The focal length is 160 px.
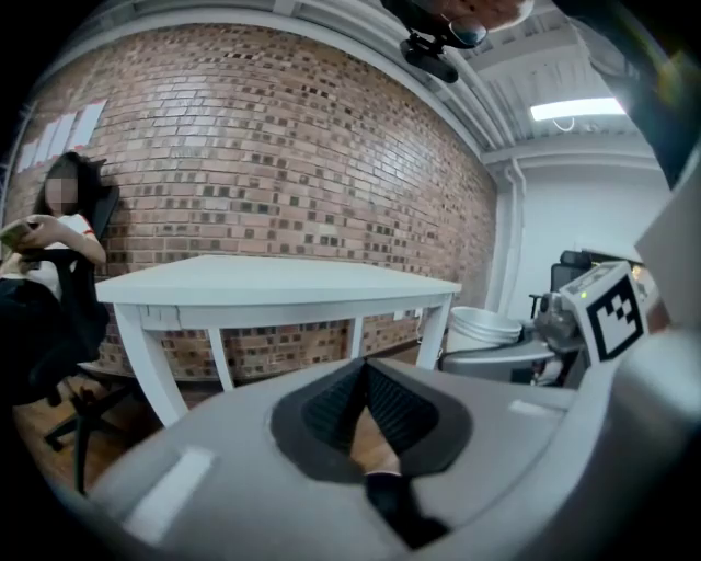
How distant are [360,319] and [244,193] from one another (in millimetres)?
824

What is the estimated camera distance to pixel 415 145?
98.9cm

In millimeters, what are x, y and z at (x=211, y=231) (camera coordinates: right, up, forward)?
(-601, 189, 539)

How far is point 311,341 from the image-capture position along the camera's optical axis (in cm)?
83.8

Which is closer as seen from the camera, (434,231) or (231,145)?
(231,145)

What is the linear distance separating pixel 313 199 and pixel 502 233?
2804 mm

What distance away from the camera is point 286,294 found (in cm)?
19.7

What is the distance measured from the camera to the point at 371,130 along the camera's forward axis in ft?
2.628

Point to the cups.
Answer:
(481, 325)

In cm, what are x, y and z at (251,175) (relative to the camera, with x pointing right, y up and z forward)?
(-45.7, 43.8, 57.3)

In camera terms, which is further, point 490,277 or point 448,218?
point 490,277

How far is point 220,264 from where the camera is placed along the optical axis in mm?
333

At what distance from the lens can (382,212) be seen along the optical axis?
946 mm

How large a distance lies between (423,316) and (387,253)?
2.235ft

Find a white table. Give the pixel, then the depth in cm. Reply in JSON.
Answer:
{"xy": [273, 288], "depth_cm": 18.7}

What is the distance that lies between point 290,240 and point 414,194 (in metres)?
0.882

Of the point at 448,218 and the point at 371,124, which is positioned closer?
the point at 371,124

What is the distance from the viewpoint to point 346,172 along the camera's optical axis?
786 mm

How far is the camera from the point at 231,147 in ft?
1.626
